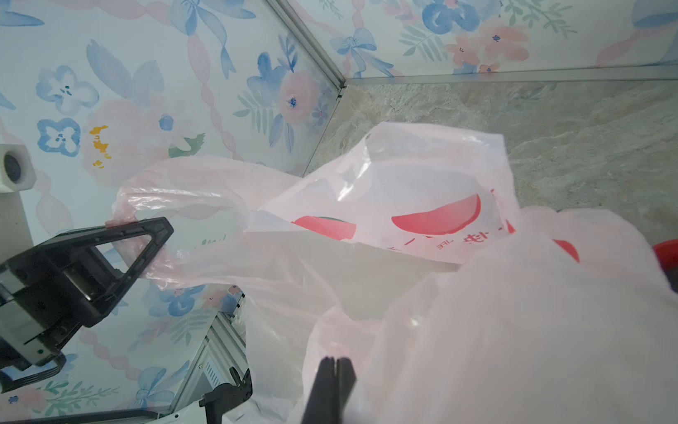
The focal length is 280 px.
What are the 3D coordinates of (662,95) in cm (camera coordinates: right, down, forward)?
(43.4, -14.6, 38.5)

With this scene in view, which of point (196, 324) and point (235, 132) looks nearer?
point (235, 132)

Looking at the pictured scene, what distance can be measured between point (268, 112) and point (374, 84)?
289mm

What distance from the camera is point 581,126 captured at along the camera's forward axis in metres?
0.427

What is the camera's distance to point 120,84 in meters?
0.512

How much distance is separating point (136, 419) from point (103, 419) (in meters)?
0.072

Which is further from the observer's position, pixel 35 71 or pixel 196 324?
pixel 196 324

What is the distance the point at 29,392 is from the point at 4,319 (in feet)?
1.973

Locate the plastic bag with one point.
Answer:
(431, 169)

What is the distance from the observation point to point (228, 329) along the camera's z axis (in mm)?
729

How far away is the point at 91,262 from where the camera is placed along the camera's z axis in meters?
0.219

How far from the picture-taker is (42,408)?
0.563 meters

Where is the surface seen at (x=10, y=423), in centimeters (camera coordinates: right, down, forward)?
(-64.7, 39.1, 52.8)

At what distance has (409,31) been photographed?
580 mm

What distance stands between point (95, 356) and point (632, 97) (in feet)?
3.516

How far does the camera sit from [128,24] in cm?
50.4

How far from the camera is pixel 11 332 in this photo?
18.1 centimetres

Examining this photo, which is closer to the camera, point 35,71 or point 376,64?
point 35,71
